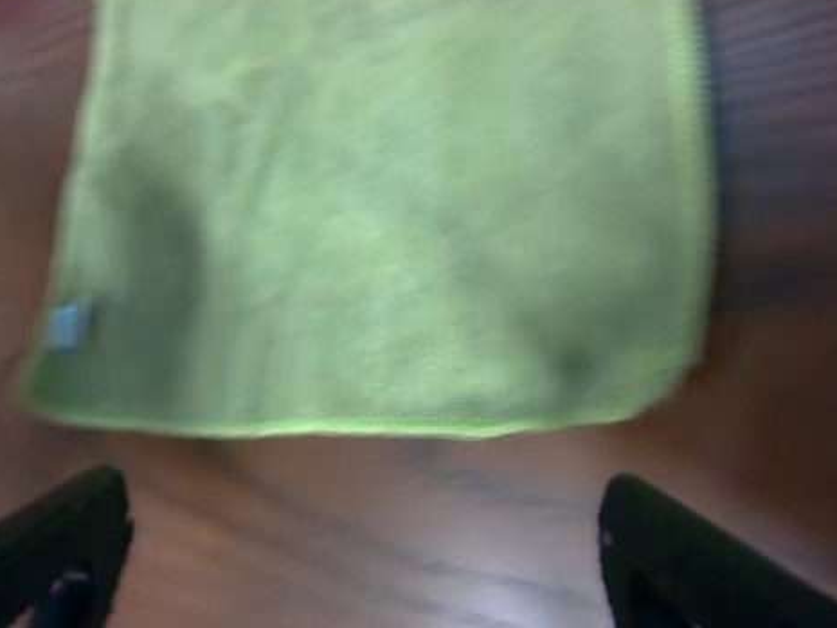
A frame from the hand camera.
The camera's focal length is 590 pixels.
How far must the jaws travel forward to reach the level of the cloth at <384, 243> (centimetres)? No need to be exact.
11 cm
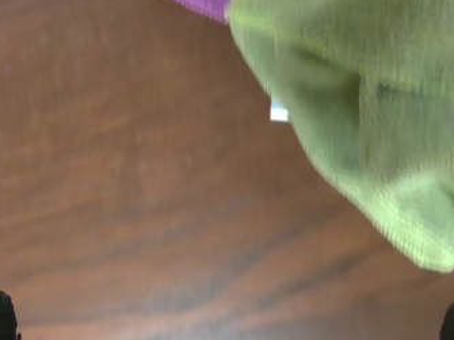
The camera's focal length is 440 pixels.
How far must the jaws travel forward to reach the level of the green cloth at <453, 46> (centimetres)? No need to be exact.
8 cm
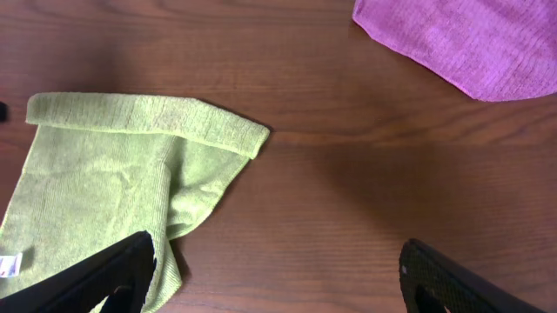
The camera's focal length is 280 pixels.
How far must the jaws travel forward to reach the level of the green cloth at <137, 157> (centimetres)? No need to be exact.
23 cm
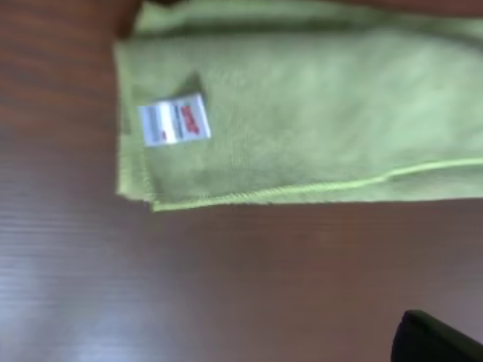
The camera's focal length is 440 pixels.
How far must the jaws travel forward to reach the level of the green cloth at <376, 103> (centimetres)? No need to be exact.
18 cm
